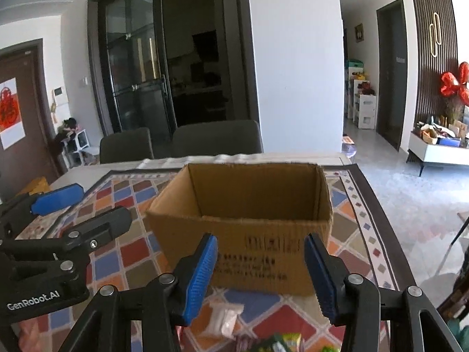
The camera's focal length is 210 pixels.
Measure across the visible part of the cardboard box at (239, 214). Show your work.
True size: about 19.5 cm
Endpoints: (234, 288), (243, 164)
Size in the image = sqrt((243 - 234)^2 + (288 - 164)^2) = 124 px
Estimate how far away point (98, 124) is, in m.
1.611
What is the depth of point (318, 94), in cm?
130.9
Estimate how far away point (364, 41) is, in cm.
288.7
